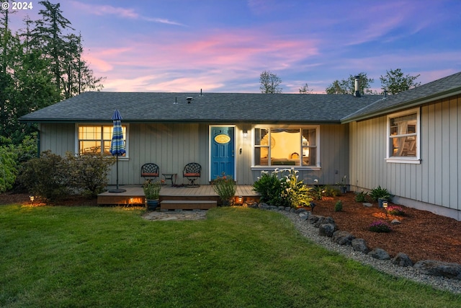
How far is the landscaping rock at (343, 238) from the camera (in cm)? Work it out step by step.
Edges: (331, 237), (355, 237)
True span ≈ 35.2 cm
Span in the image = 355 - 331 = 24 px
Focal length ≈ 270 px
Distance = focal length · true span / span in the image = 270 · 35.2 / 24 = 396.0 cm
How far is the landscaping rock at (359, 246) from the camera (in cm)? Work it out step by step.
Edges: (351, 243), (369, 249)
True span ≈ 25.9 cm
Span in the image = √((369 - 351)² + (249 - 243)²) = 19 px
Distance = focal length · true span / span in the image = 270 · 25.9 / 19 = 368.1 cm
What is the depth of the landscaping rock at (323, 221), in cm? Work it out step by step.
Edges: (314, 224), (334, 220)
True span ≈ 37.6 cm
Span in the image = √((334 - 314)² + (224 - 220)²) = 20 px
Distance = focal length · true span / span in the image = 270 · 37.6 / 20 = 507.6 cm
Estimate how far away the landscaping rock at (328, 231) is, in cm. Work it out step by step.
Edges: (318, 230), (335, 230)
True span ≈ 28.2 cm
Span in the image = 335 - 318 = 17 px
Distance = focal length · true span / span in the image = 270 · 28.2 / 17 = 447.9 cm
